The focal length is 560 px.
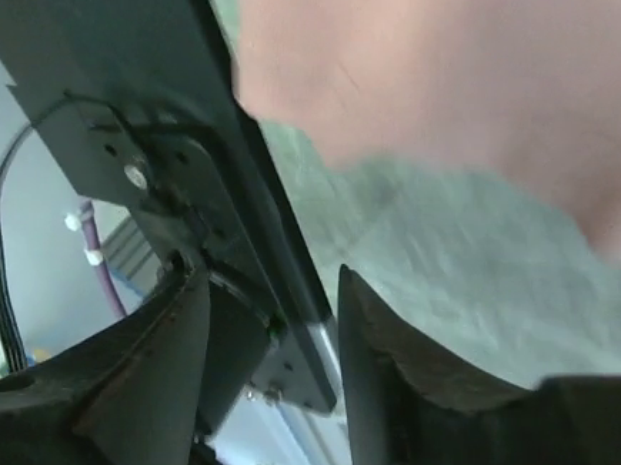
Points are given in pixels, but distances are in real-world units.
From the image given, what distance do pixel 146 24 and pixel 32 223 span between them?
225 mm

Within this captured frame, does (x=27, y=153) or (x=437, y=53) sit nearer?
(x=437, y=53)

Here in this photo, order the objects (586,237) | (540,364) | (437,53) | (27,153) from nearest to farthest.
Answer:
(437,53) → (586,237) → (540,364) → (27,153)

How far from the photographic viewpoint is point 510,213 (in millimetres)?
169

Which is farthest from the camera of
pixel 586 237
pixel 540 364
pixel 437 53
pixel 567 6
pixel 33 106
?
pixel 33 106

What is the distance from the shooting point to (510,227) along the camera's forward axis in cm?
17.3

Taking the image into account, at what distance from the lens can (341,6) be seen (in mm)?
144

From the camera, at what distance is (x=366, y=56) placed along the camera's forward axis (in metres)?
0.152

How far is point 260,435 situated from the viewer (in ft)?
1.487

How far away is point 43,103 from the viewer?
9.39 inches

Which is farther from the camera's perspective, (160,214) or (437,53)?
(160,214)

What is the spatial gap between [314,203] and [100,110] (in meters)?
0.095

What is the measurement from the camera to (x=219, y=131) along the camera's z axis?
8.00 inches

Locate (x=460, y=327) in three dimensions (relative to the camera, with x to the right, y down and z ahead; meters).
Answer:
(0.058, 0.037, 0.223)

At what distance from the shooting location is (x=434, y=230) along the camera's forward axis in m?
0.190

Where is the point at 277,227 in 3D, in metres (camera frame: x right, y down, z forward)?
(-0.013, -0.002, 0.228)

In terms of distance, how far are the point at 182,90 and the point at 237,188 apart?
0.045 m

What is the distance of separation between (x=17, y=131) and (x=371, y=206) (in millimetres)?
189

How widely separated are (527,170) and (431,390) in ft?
0.332

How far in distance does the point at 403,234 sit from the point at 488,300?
0.039m

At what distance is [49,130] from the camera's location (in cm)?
25.5

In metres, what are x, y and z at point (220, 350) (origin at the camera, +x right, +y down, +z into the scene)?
(-0.038, 0.050, 0.238)

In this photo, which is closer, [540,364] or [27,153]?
[540,364]
